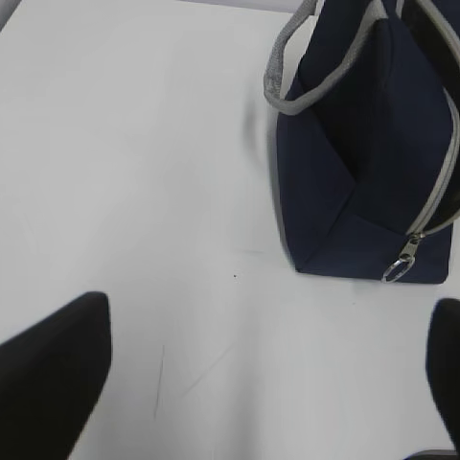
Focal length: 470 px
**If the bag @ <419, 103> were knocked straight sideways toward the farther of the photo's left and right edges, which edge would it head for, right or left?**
left

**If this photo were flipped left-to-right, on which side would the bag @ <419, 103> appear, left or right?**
left

